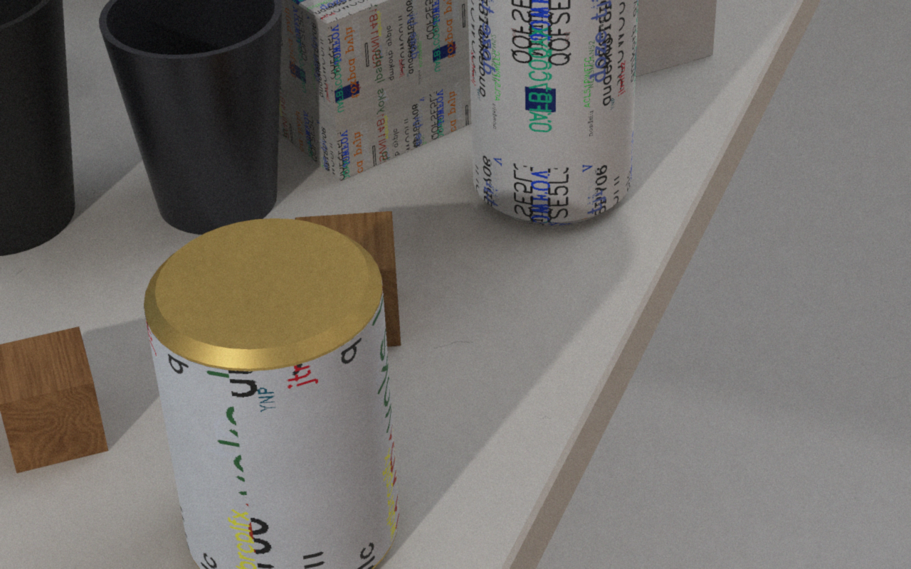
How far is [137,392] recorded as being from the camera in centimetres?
65.6

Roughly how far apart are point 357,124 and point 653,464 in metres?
1.275

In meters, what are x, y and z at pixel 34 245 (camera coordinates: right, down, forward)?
(-0.180, -0.017, 0.731)

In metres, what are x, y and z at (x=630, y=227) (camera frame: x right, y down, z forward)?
(0.075, -0.024, 0.730)

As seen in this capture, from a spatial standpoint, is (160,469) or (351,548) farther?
(160,469)

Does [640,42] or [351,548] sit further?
[640,42]

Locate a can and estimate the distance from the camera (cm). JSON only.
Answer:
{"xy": [277, 397], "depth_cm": 50.9}

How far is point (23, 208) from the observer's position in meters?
0.715

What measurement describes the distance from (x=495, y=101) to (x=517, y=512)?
0.606 ft

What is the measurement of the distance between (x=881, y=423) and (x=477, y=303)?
4.641ft

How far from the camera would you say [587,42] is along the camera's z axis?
67.3 centimetres

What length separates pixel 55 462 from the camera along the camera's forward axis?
2.052 ft

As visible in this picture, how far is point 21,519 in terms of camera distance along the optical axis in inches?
23.77

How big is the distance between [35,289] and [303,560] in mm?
218

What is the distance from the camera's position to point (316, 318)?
0.513m

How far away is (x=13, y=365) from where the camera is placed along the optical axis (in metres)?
0.618

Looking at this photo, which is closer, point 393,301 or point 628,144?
point 393,301

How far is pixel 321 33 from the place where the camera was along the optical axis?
0.721 metres

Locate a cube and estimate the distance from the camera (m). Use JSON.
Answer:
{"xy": [49, 400], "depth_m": 0.608}
